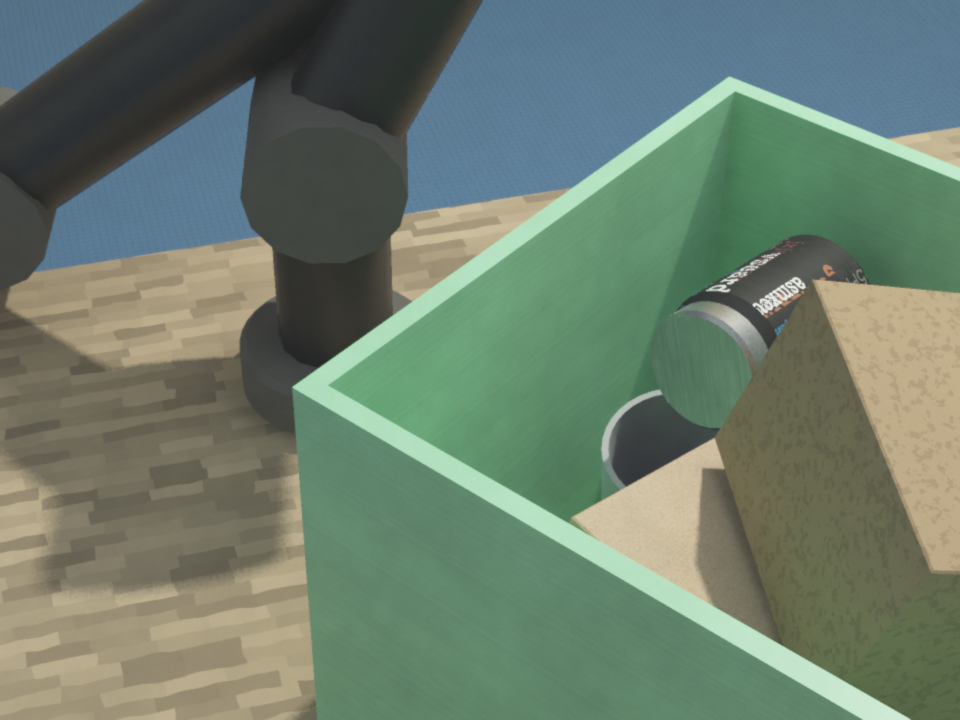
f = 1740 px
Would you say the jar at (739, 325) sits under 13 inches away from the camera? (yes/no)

No

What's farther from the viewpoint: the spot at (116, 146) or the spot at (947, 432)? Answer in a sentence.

Between the spot at (116, 146) and the spot at (947, 432), the more distant from the lens is the spot at (116, 146).

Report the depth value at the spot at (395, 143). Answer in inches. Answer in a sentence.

The distance from the camera to the spot at (395, 143) is 34.0 inches.

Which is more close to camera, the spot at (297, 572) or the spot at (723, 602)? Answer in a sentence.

Measured from the camera, the closer of the spot at (297, 572) and the spot at (723, 602) is the spot at (723, 602).

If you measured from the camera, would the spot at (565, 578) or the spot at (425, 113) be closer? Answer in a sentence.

Looking at the spot at (565, 578) and the spot at (425, 113), the camera sits closer to the spot at (565, 578).

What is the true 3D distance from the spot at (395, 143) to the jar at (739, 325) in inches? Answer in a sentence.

The spot at (395, 143) and the jar at (739, 325) sit about 8.7 inches from each other.

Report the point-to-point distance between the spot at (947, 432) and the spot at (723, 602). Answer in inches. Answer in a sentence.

The segment joining the spot at (947, 432) and the spot at (723, 602) has a length of 4.3 inches.

